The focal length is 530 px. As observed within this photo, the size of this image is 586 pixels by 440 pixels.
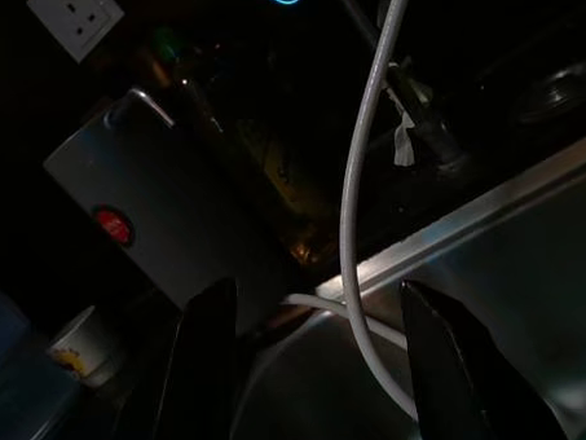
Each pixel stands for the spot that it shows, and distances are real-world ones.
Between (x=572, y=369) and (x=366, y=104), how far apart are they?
274mm

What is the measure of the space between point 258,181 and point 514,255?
0.225 meters

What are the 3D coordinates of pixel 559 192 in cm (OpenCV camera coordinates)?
(19.0, -2.0, 37.6)

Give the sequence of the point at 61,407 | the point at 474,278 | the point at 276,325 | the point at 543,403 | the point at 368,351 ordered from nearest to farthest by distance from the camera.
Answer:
1. the point at 543,403
2. the point at 368,351
3. the point at 474,278
4. the point at 276,325
5. the point at 61,407

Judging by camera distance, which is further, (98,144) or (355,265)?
(98,144)

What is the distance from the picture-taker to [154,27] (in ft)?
1.705

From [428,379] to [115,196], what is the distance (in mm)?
391

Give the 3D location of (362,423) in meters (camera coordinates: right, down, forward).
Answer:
(0.064, 0.186, 0.478)

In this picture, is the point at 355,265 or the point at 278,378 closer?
the point at 355,265

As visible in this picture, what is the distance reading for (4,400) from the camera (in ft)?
1.902

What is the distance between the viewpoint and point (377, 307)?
45.5cm

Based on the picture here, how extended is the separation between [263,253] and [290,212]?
0.149ft

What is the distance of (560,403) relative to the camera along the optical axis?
0.429 meters

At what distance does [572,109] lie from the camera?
0.409 meters

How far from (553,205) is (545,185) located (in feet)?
0.050

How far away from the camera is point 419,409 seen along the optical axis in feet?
0.296

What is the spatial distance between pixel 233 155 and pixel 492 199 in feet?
0.733

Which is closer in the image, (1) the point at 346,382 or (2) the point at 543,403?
(2) the point at 543,403

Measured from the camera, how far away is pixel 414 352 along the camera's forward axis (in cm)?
9.7

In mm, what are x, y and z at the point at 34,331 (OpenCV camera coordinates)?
(-327, 142, 647)

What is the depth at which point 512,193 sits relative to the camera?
15.63 inches

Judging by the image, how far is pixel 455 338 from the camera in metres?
0.082

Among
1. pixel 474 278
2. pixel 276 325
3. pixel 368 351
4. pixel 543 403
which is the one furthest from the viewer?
pixel 276 325
